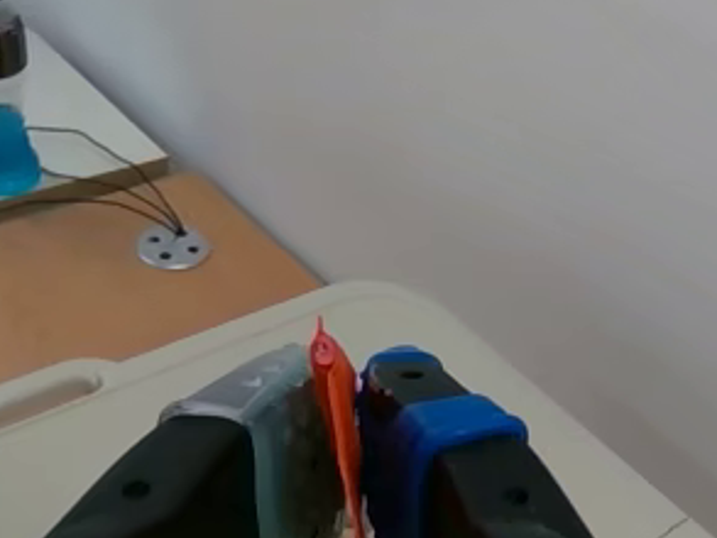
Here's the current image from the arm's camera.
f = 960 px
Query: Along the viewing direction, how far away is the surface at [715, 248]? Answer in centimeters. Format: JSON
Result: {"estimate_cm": 60.7}
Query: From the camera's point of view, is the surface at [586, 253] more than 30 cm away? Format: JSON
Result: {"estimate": true}
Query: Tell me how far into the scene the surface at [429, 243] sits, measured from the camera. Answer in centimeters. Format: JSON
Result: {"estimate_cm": 83.9}
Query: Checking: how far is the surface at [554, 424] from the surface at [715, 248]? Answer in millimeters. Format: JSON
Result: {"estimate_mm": 164}
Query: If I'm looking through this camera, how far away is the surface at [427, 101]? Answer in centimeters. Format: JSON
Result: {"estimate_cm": 78.8}
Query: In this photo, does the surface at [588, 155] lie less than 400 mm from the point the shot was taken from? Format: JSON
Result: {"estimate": false}
